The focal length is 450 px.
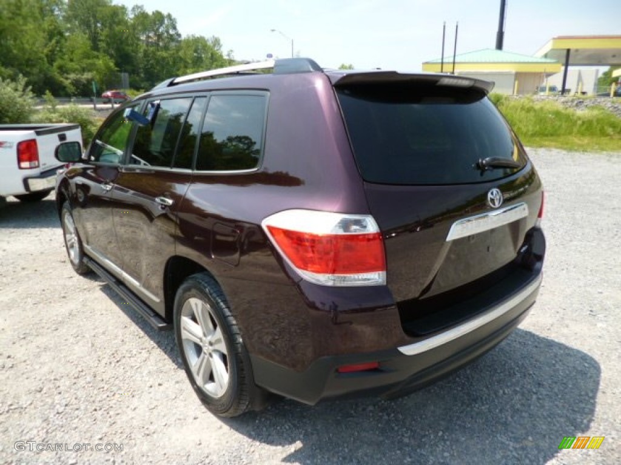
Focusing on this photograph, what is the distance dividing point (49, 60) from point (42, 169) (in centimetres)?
7079

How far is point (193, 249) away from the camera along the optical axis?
2.40 m

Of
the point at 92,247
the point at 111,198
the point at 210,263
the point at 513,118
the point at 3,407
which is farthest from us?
the point at 513,118

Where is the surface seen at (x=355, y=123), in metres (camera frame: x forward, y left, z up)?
(1.99, -0.20, 0.48)

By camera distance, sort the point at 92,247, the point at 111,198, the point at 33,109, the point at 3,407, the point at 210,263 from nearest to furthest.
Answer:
the point at 210,263, the point at 3,407, the point at 111,198, the point at 92,247, the point at 33,109

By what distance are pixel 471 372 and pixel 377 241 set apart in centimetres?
164

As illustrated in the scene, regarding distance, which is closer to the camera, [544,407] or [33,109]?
[544,407]

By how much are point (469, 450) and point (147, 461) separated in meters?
1.64

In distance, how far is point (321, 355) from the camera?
187 cm

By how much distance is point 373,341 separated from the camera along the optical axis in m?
1.88

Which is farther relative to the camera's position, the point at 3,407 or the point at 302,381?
the point at 3,407

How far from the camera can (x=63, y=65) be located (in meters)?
61.3

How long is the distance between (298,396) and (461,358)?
80 centimetres

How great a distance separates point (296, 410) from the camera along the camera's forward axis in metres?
2.64

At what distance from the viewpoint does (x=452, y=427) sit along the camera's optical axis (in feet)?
8.11

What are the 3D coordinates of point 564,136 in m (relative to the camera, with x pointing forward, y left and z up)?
(18.05, -10.17, 3.85)

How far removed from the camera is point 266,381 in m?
2.13

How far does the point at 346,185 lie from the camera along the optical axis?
6.09 ft

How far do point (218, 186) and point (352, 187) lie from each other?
825mm

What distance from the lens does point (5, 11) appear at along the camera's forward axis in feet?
124

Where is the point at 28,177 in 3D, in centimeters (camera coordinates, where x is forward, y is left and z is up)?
(672, 420, 83)

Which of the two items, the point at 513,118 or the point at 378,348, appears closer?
the point at 378,348

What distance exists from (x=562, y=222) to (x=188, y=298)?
6024mm
